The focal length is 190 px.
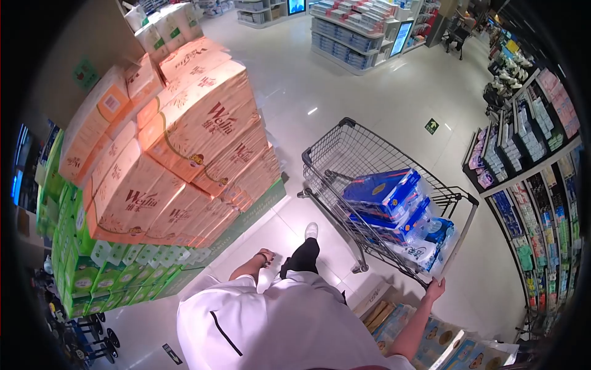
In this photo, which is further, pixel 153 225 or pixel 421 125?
pixel 421 125

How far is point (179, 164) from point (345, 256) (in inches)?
53.01

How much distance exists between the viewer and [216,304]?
214 millimetres

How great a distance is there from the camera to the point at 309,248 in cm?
138.8

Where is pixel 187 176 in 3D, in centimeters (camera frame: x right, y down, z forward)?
(-37.1, -5.4, 53.0)

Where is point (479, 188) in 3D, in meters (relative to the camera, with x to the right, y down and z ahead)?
(2.154, -0.055, 1.540)

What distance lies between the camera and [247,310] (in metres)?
0.233

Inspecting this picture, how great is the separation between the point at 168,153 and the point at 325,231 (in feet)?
4.166

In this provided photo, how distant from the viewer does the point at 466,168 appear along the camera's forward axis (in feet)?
5.190

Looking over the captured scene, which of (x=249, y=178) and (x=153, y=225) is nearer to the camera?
(x=153, y=225)

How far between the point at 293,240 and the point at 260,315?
1280mm

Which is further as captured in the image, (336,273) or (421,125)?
(421,125)

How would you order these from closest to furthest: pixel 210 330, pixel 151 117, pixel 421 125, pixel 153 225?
1. pixel 210 330
2. pixel 151 117
3. pixel 153 225
4. pixel 421 125

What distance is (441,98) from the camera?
70.68 inches

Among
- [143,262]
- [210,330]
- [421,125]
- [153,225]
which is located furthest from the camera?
[421,125]

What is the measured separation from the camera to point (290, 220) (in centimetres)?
156.0

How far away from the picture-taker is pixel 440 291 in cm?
49.9

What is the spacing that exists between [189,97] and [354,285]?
1626mm

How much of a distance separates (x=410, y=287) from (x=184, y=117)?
1.980 m

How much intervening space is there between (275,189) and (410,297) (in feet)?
4.876

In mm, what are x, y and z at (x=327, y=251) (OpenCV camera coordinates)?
(200, 461, 1446)

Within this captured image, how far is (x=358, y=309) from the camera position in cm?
127.3

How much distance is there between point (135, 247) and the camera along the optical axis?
0.502m
